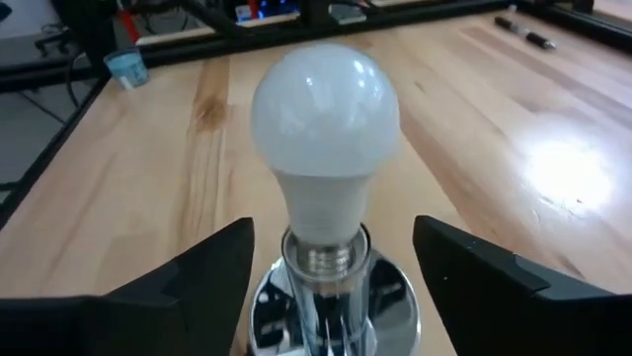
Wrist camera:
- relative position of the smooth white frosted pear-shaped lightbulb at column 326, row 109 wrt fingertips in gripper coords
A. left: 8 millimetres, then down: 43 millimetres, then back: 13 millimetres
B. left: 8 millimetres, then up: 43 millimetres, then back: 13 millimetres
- B
